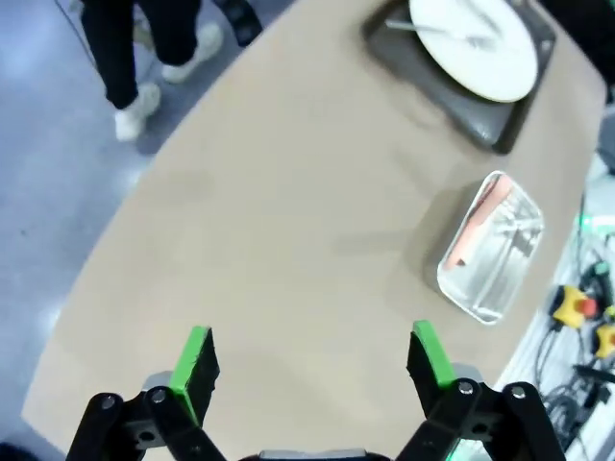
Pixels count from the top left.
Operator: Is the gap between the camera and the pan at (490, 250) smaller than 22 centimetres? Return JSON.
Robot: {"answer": false}
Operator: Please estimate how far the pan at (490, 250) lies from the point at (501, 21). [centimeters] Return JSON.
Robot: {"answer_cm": 41.6}
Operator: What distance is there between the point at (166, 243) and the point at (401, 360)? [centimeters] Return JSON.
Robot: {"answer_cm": 33.7}
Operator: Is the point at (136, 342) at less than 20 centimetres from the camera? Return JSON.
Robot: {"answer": false}
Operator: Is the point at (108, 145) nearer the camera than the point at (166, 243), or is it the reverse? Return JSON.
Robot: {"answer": "point at (166, 243)"}
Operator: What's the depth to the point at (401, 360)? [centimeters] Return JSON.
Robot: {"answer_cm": 43.8}
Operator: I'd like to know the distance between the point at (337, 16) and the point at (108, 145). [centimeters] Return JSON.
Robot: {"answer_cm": 112.2}
